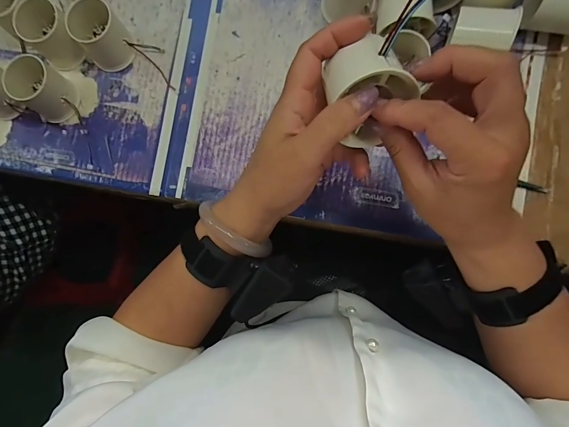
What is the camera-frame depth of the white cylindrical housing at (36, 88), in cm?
36.6
